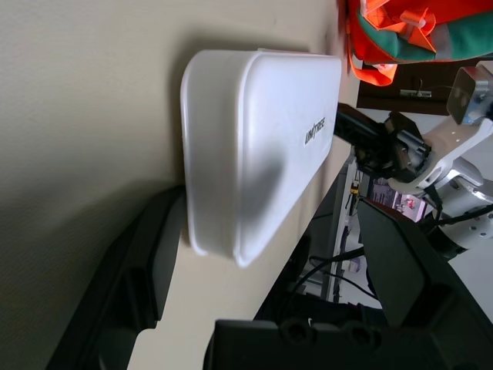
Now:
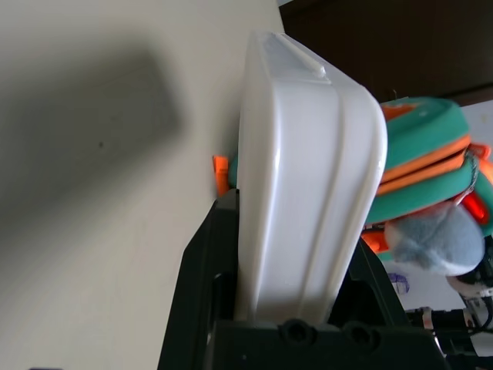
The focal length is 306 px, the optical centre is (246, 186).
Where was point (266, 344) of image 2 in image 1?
on the gripper
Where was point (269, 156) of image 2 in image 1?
moved
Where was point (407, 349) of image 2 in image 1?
on the gripper
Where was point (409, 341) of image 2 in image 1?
on the gripper
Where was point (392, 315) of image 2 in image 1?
on the gripper
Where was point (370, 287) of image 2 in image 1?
on the gripper
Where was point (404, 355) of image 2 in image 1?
on the gripper
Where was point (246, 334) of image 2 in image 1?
on the gripper
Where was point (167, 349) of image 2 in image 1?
on the gripper
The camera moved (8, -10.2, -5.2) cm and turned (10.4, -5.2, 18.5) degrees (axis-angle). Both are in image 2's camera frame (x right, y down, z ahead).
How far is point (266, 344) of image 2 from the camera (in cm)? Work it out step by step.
In image 1: it moves with the camera, so can't triangulate
Depth: about 5.9 cm
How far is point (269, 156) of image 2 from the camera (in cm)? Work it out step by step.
In image 1: it moved, so can't triangulate
Depth: about 6.3 cm
